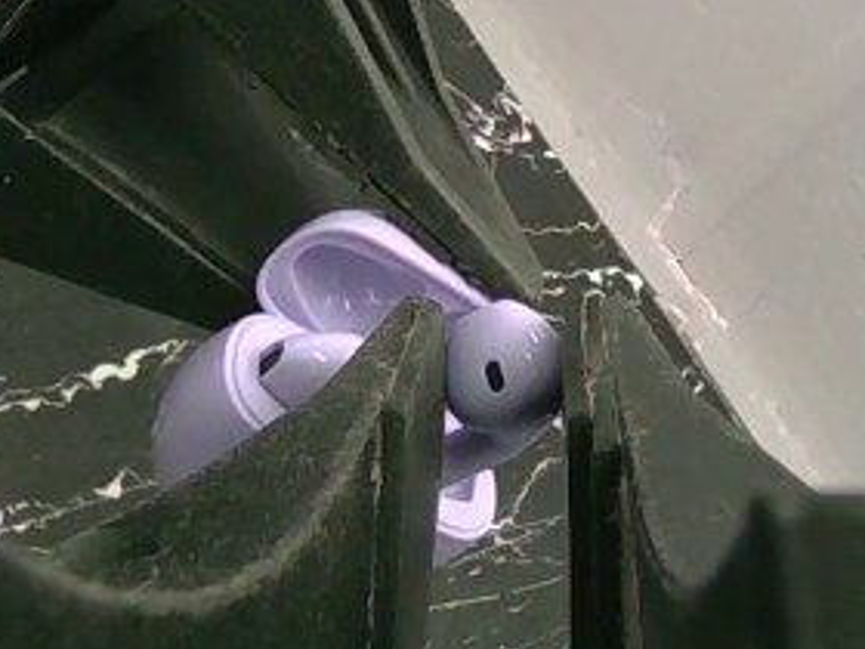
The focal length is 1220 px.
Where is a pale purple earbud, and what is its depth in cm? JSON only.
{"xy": [505, 360], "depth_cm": 14.5}
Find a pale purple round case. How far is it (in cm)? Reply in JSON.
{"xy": [347, 267], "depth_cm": 16.9}
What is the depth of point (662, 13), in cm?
65.7
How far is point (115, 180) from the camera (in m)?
0.172
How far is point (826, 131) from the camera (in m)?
0.603
